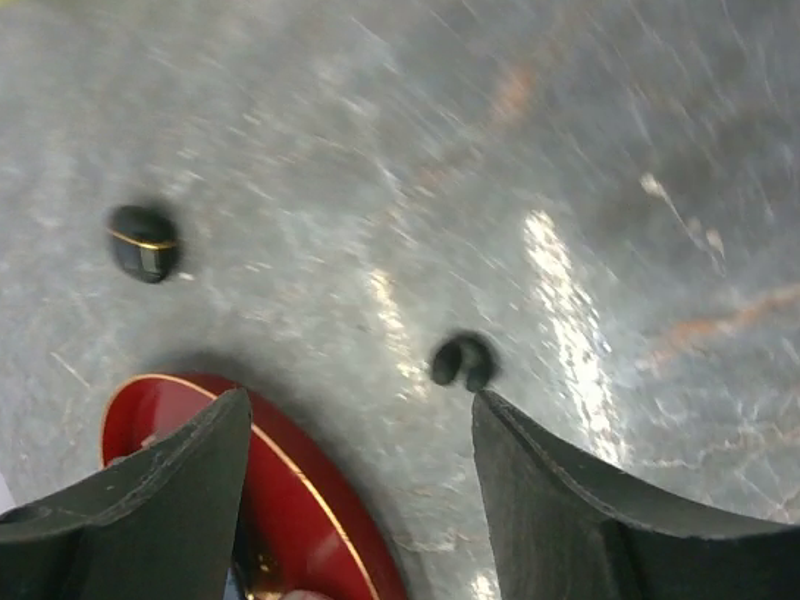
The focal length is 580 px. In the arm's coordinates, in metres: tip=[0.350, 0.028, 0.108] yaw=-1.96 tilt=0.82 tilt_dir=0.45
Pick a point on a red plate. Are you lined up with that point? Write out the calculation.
Red plate: at (314, 525)
Going straight down, the gripper lands at: (520, 306)
Offset right in the picture ~ -0.118 m
Offset up in the picture ~ -0.165 m
Picture right, in the arm's axes = (cos(yaw), sin(yaw)) = (cos(-1.96), sin(-1.96)) = (-0.379, -0.925)
Picture up, in the arm's axes = (-sin(yaw), cos(yaw)) = (0.925, -0.379)
Move = offset right * picture right + offset up * picture up = -0.118 * (-0.379, -0.925) + (-0.165) * (0.925, -0.379) = (-0.108, 0.172) m
New position = tip + move = (0.350, 0.028) + (-0.108, 0.172) = (0.242, 0.200) m
Distance to move = sqrt((-0.108)**2 + 0.172**2) = 0.203 m
Lined up (within 0.02 m)? 0.203 >= 0.02, so no
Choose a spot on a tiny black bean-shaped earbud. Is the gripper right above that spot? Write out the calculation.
Tiny black bean-shaped earbud: at (467, 351)
Going straight down, the gripper lands at: (520, 306)
Offset right in the picture ~ -0.020 m
Offset up in the picture ~ -0.023 m
Picture right, in the arm's axes = (cos(yaw), sin(yaw)) = (cos(-1.96), sin(-1.96)) = (-0.379, -0.925)
Picture up, in the arm's axes = (-sin(yaw), cos(yaw)) = (0.925, -0.379)
Move = offset right * picture right + offset up * picture up = -0.020 * (-0.379, -0.925) + (-0.023) * (0.925, -0.379) = (-0.014, 0.027) m
New position = tip + move = (0.350, 0.028) + (-0.014, 0.027) = (0.336, 0.055) m
Distance to move = sqrt((-0.014)**2 + 0.027**2) = 0.030 m
Lined up (within 0.02 m)? 0.030 >= 0.02, so no
